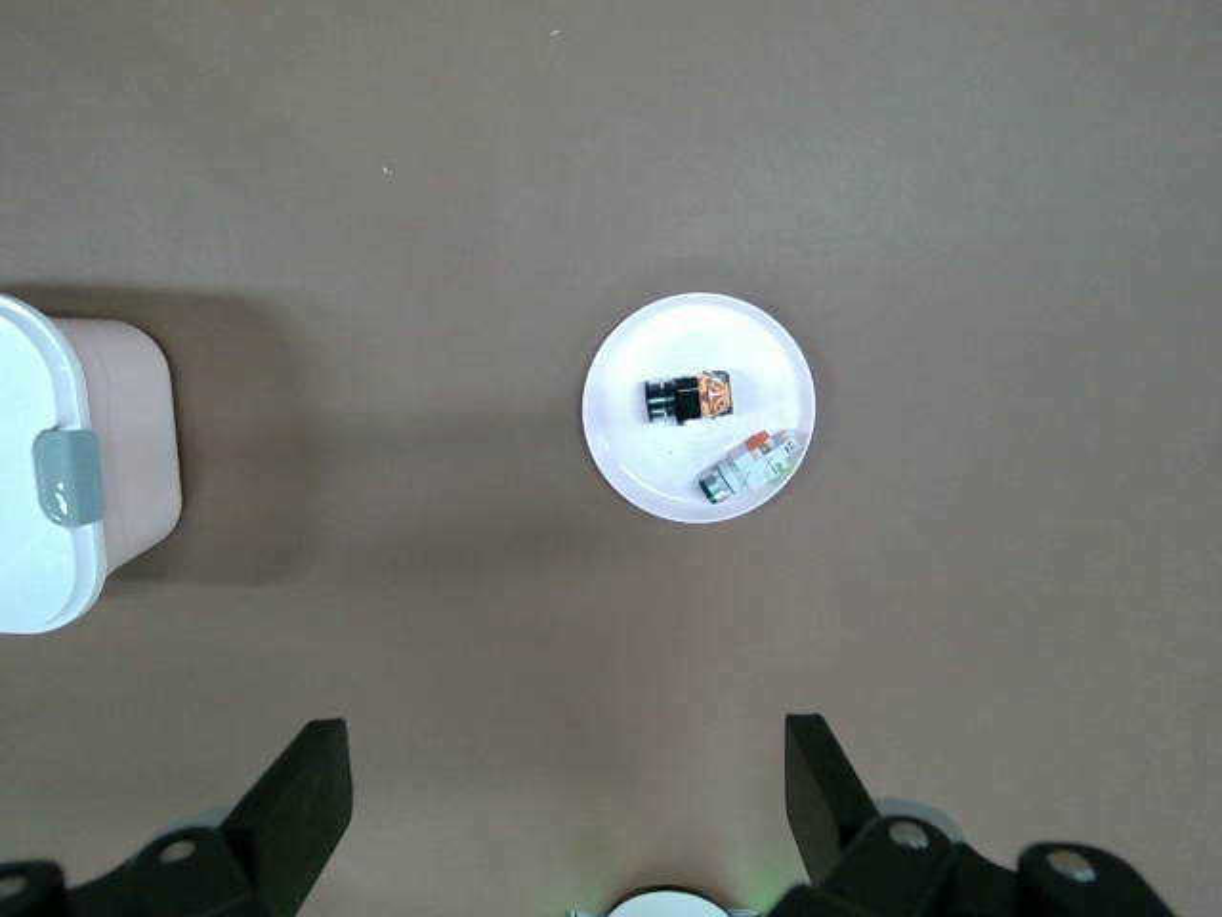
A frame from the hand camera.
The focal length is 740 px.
For a two-finger grasp, how wide is the plate at column 690, row 333? (Unit: mm) Leave out the unit.
184
Depth reading at the plate at column 690, row 333? (Unit: mm) Leave out the unit.
587
